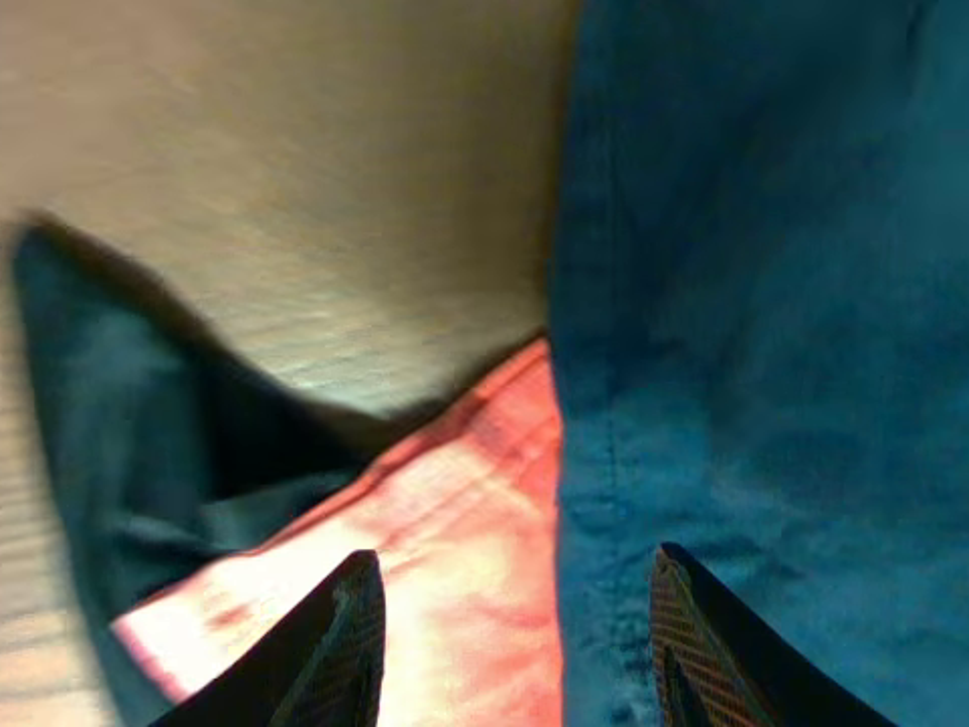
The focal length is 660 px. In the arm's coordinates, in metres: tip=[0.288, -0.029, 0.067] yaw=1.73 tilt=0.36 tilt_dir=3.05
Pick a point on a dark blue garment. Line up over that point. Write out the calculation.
Dark blue garment: at (856, 305)
Spot straight below the gripper: (487, 472)
Offset right in the picture ≈ 0.077 m
Offset up in the picture ≈ 0.043 m
Picture right, in the arm's axes = (cos(yaw), sin(yaw)) = (cos(1.73), sin(1.73)) = (-0.159, 0.987)
Picture up, in the arm's axes = (-sin(yaw), cos(yaw)) = (-0.987, -0.159)
Move = offset right × picture right + offset up × picture up = 0.077 × (-0.159, 0.987) + 0.043 × (-0.987, -0.159) = (-0.055, 0.069) m
Target = tip + move = (0.288, -0.029) + (-0.055, 0.069) = (0.233, 0.040) m
Length of the move = √((-0.055)² + 0.069²) = 0.088 m
Already lined up (within 0.02 m)? 0.088 ≥ 0.02, so no
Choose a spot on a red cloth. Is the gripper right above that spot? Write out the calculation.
Red cloth: at (449, 505)
Spot straight below the gripper: (487, 472)
Offset right in the picture ≈ -0.009 m
Offset up in the picture ≈ -0.009 m
Picture right, in the arm's axes = (cos(yaw), sin(yaw)) = (cos(1.73), sin(1.73)) = (-0.159, 0.987)
Picture up, in the arm's axes = (-sin(yaw), cos(yaw)) = (-0.987, -0.159)
Move = offset right × picture right + offset up × picture up = -0.009 × (-0.159, 0.987) + (-0.009) × (-0.987, -0.159) = (0.010, -0.007) m
Target = tip + move = (0.288, -0.029) + (0.010, -0.007) = (0.298, -0.036) m
Length of the move = √(0.010² + (-0.007)²) = 0.012 m
Lined up (within 0.02 m)? 0.012 < 0.02, so yes
